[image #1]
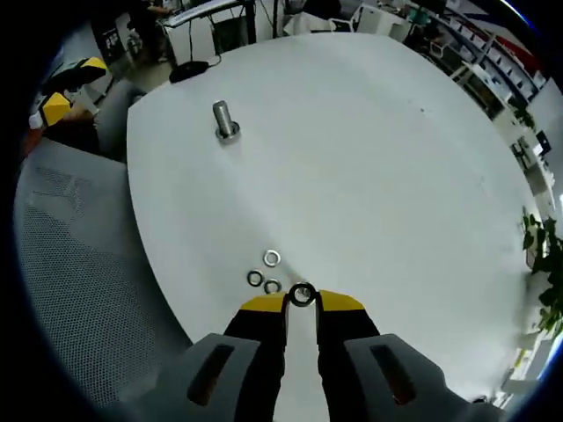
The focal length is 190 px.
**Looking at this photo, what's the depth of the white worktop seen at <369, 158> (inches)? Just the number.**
9.8

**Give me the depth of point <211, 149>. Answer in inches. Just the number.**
9.6

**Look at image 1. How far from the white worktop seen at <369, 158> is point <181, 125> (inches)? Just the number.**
12.6

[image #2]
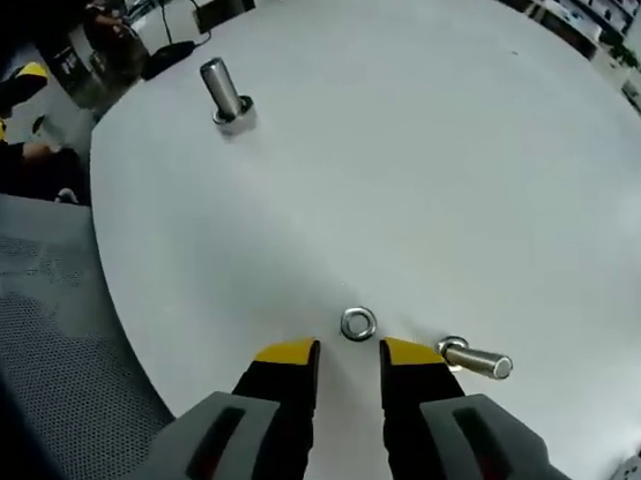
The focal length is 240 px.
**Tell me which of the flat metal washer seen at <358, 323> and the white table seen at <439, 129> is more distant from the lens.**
white table

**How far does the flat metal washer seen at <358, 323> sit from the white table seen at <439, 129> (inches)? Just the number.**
6.1

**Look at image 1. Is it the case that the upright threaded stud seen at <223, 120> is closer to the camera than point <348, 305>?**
No.

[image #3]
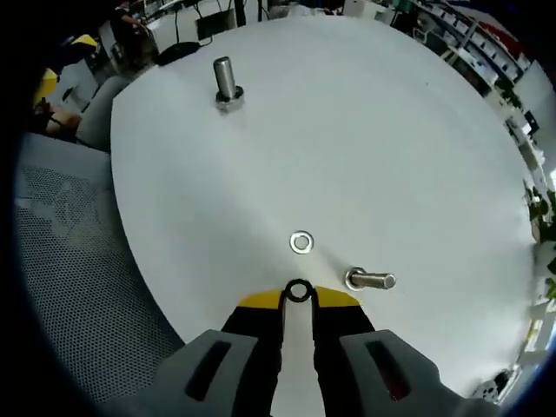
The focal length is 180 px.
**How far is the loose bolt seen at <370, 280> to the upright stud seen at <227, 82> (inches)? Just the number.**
8.9

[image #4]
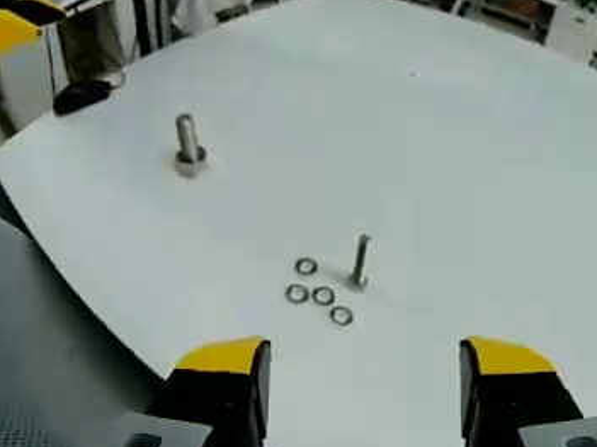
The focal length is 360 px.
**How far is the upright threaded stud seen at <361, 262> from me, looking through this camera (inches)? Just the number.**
10.7

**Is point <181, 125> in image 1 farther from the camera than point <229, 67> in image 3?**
Yes.

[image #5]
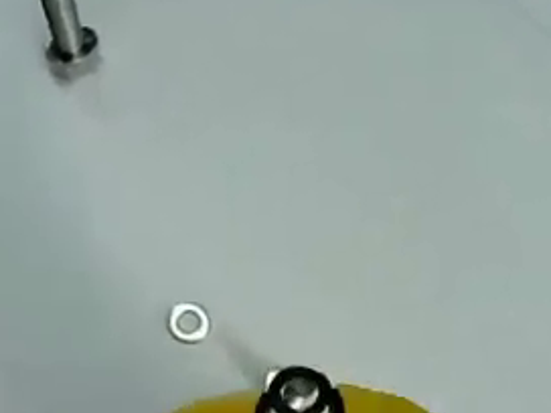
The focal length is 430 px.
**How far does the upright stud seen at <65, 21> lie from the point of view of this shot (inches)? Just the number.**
8.5

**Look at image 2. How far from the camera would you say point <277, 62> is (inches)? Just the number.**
8.7

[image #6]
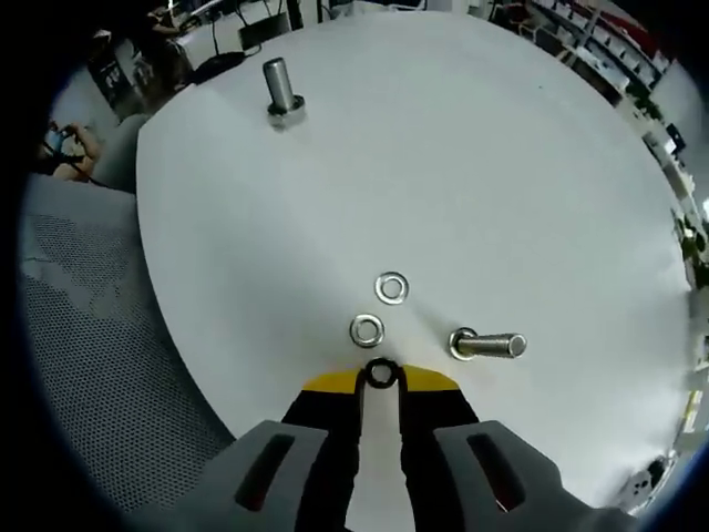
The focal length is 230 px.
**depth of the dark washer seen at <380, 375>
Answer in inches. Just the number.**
4.8

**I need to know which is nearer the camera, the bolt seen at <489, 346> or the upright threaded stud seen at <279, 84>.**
bolt

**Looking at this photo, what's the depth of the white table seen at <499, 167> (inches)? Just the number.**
6.6

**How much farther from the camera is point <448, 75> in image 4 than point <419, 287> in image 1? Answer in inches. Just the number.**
15.6

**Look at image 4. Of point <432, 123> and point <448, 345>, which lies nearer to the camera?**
point <448, 345>

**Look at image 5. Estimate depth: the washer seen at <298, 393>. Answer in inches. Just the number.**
4.6

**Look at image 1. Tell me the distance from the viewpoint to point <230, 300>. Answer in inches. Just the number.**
7.1

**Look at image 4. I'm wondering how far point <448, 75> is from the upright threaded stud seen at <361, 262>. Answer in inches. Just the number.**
19.4

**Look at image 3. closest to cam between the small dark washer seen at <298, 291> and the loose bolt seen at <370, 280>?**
loose bolt

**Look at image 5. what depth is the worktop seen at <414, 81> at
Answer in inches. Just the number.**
11.1

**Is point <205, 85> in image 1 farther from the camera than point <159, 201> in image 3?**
Yes.

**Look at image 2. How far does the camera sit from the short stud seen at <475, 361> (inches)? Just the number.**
2.9

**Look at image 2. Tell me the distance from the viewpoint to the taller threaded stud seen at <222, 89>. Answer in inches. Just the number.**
5.8

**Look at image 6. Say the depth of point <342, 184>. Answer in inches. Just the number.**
6.3

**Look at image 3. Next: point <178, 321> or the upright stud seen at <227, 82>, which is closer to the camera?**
point <178, 321>

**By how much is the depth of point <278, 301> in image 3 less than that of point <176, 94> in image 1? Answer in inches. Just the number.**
8.3

